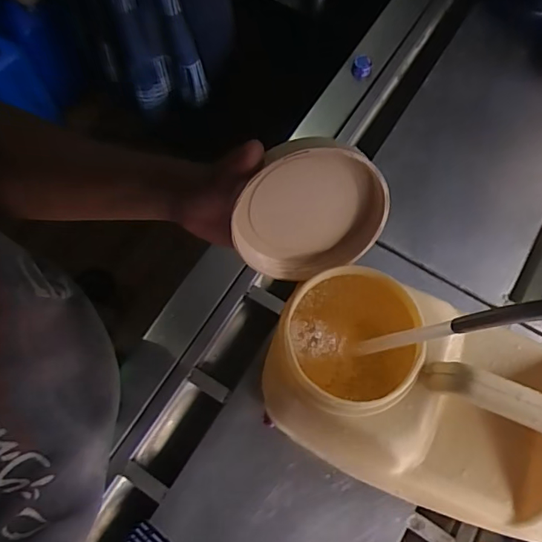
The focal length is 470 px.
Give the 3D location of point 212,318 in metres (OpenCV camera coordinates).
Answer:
(-0.105, 0.086, 0.854)

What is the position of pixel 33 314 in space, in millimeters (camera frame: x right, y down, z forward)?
(-198, 37, 396)

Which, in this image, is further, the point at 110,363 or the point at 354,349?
the point at 110,363

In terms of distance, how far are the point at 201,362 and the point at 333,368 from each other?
47.1cm

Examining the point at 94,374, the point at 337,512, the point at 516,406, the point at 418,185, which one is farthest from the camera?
the point at 418,185

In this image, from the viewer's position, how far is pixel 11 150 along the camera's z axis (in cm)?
42.2

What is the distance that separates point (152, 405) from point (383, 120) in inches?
30.05

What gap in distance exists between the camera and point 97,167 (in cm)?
42.6

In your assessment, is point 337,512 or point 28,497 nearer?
point 28,497

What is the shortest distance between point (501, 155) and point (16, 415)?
96.7 centimetres

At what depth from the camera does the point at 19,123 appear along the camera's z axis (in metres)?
0.420

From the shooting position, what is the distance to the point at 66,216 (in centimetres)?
45.1

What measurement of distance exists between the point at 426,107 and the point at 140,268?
994 mm

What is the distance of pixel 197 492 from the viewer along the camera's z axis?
0.748m

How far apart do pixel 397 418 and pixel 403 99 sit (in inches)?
32.89

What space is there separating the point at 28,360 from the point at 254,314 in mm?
568

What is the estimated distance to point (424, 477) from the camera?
416mm

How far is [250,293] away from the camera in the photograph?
862 millimetres

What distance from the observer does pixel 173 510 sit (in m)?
0.738

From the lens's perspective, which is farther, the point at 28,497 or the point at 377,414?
the point at 377,414

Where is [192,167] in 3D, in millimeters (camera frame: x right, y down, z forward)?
(-67, -89, 405)

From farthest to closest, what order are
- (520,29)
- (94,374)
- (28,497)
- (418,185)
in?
1. (520,29)
2. (418,185)
3. (94,374)
4. (28,497)

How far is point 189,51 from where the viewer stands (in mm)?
1205
